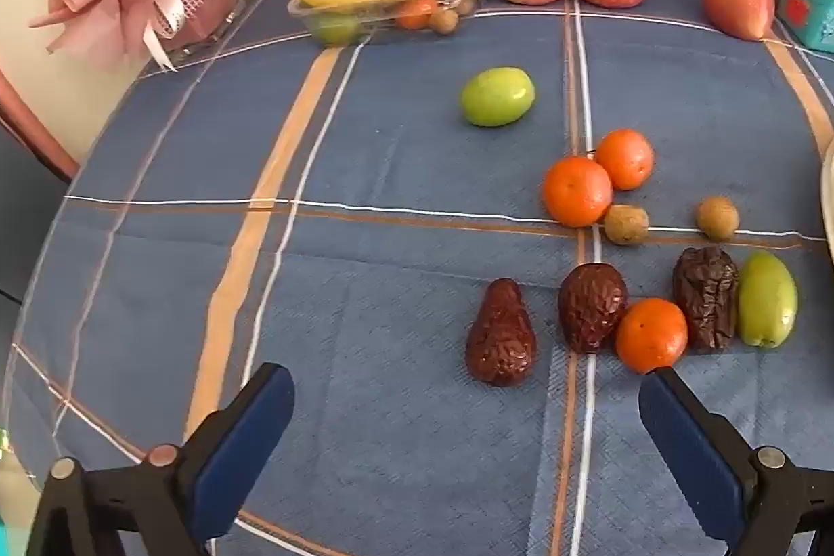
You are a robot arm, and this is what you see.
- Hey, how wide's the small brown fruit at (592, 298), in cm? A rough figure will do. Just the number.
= 3
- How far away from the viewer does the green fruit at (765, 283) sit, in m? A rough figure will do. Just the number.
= 0.17
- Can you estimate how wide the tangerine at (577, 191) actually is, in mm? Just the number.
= 39
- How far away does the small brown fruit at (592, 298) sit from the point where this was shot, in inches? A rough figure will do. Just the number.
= 7
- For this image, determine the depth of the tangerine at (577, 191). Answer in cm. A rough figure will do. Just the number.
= 22
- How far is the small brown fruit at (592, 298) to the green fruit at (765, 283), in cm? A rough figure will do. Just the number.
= 10
